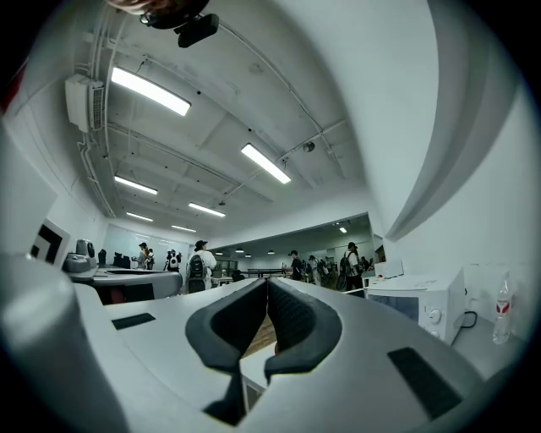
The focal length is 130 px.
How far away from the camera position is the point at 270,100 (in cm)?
151.0

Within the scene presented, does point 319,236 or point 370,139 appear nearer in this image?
point 370,139

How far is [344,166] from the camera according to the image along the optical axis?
2.472 meters

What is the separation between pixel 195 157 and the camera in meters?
2.574

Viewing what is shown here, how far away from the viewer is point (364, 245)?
5428 mm

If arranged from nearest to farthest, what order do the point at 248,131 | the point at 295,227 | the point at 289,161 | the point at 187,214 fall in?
the point at 248,131
the point at 289,161
the point at 295,227
the point at 187,214

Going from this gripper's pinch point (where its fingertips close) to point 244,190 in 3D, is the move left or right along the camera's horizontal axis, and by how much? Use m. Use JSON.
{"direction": "left", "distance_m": 0.769}

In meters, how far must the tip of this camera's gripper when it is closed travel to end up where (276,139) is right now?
2.509

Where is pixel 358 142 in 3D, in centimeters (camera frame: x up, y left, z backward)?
(105.0, -131.2, -151.5)

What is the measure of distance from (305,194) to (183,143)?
3295mm

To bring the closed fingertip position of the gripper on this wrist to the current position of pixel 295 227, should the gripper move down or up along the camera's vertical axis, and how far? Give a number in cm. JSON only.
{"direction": "down", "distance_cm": 30.8}

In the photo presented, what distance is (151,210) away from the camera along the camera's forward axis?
203.73 inches

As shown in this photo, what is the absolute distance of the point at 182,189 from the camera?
13.197 feet

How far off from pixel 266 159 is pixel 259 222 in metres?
2.795

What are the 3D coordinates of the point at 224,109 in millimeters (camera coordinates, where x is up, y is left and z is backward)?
(1683, 718, -1669)

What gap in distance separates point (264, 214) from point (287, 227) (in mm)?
1152

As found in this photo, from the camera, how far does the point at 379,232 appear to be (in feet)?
6.917

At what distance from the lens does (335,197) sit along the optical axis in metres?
2.972

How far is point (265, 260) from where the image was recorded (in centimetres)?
614.0

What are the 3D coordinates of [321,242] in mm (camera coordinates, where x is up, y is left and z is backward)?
(-1170, -2183, -5065)

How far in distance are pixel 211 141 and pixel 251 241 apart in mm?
3482

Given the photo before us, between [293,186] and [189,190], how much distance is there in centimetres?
354.5

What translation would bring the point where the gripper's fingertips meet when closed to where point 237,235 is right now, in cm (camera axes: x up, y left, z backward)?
(-83.8, 133.0, -513.0)

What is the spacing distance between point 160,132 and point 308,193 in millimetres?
3848

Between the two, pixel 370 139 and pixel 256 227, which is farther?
pixel 256 227

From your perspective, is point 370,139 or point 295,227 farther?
point 295,227

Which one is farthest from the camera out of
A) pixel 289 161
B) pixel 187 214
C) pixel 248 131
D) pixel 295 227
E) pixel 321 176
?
pixel 187 214
